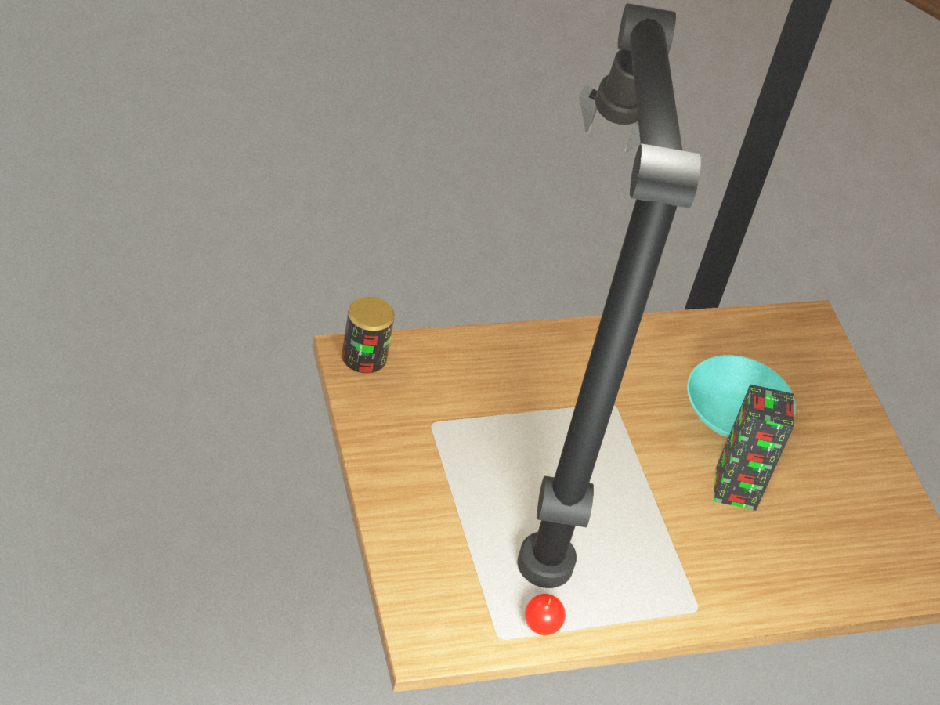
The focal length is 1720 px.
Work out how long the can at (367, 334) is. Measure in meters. 0.13 m
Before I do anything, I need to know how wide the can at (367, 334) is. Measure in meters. 0.07 m
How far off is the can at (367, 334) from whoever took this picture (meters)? 2.69 m
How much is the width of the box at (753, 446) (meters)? 0.08 m
